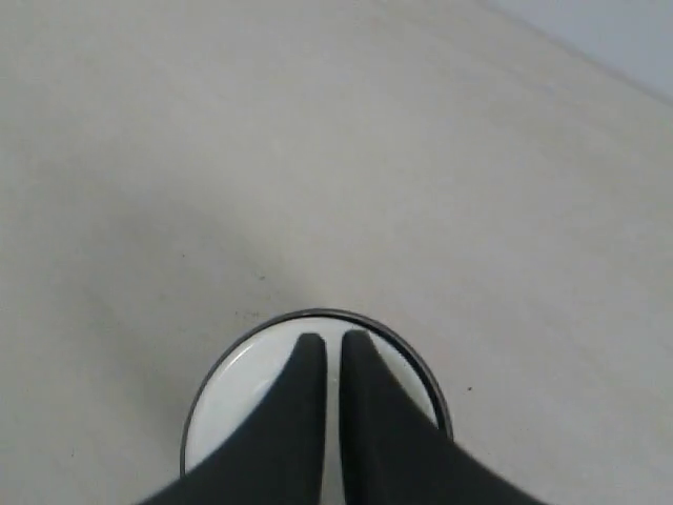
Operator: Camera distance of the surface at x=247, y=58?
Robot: 50.4 cm.
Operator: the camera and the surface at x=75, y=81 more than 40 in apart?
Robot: No.
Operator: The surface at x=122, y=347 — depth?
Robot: 37.9 cm.
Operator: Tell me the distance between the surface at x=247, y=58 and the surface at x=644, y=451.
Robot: 45.0 cm.
